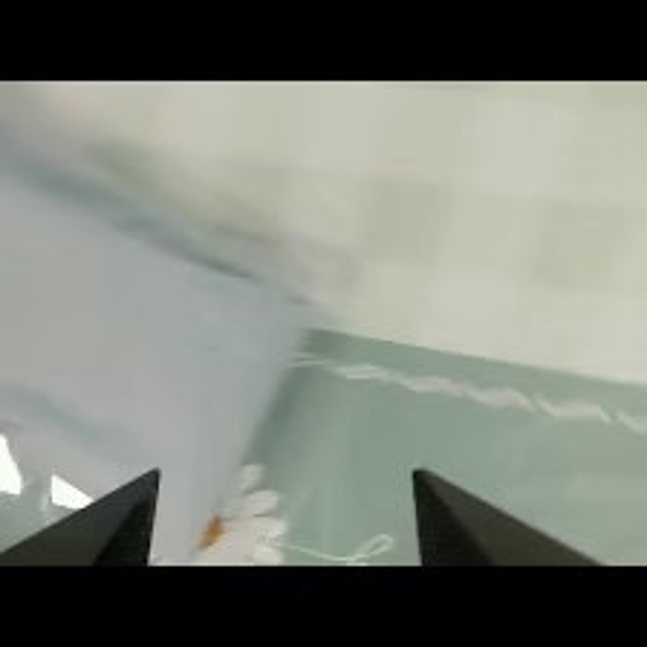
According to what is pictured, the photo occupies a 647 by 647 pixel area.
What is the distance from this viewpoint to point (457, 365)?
351 millimetres

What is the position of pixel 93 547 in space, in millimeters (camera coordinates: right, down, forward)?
(-40, 41, 143)

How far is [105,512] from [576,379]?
257mm

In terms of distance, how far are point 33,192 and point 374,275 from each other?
21.7cm

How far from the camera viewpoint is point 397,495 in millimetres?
387

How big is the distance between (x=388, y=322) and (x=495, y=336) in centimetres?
5.6

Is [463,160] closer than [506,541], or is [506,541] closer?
[506,541]

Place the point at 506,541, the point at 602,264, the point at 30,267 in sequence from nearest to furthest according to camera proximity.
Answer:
the point at 506,541, the point at 602,264, the point at 30,267

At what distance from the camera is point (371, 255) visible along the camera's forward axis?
0.35 metres

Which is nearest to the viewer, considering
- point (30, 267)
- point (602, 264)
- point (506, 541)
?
point (506, 541)

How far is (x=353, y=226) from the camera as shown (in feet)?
1.14

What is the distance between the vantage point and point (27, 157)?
0.40 meters

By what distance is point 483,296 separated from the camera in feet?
1.10

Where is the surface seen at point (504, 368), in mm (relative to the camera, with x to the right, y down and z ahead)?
(115, 5, 343)

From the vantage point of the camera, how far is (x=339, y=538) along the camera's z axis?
1.355 feet

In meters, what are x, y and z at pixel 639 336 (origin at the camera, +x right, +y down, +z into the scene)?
(0.169, -0.011, 0.314)

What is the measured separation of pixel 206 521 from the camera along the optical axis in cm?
44.9

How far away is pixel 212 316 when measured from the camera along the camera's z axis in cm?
39.4

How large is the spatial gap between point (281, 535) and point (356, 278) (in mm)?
180

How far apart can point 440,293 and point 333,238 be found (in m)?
0.06

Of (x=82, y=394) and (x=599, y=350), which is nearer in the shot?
(x=599, y=350)

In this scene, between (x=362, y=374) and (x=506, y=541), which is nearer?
(x=506, y=541)

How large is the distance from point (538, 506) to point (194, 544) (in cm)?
22.8
